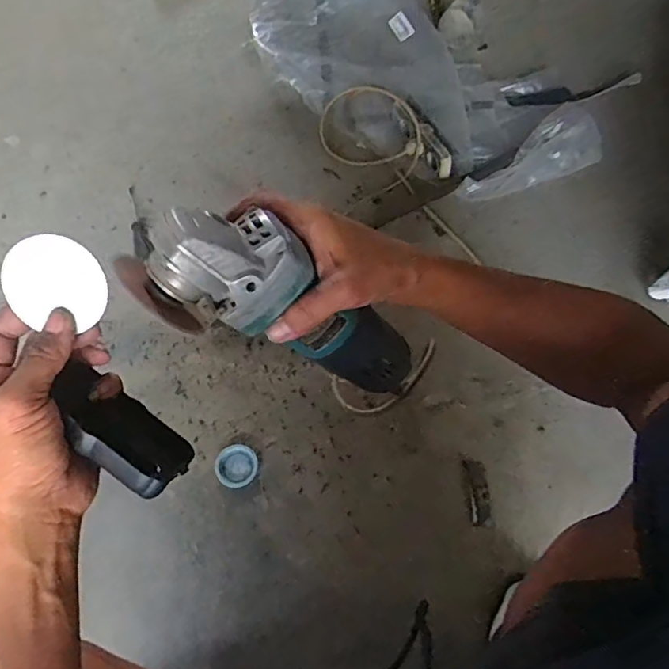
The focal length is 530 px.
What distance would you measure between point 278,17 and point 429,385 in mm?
987

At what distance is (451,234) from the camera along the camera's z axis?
98.2cm

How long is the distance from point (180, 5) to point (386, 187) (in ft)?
2.729

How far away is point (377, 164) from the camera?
3.439 feet

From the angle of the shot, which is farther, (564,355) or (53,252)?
(564,355)

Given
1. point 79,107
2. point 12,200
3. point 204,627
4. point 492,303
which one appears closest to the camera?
point 492,303

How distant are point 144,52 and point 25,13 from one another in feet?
1.354

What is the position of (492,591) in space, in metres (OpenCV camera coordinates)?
(0.209, 0.341, 0.700)

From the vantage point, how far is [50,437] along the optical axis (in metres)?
0.284

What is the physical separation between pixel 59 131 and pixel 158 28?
41.4 centimetres

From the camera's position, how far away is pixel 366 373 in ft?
1.477

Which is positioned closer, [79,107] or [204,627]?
[204,627]

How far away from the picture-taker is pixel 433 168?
3.344ft

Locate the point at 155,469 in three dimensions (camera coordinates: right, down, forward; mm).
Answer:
(-113, 85, 329)

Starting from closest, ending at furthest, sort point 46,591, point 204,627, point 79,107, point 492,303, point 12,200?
1. point 46,591
2. point 492,303
3. point 204,627
4. point 12,200
5. point 79,107

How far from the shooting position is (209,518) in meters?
0.754

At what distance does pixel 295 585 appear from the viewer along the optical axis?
28.32 inches

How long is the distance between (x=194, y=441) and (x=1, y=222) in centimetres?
61.2

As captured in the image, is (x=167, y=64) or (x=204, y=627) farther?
(x=167, y=64)

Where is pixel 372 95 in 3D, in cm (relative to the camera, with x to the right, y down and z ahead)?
(7.7, -49.0, 109.6)

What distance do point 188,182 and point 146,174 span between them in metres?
0.086

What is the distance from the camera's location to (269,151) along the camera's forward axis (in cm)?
109.0

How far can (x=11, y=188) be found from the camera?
1.049 meters
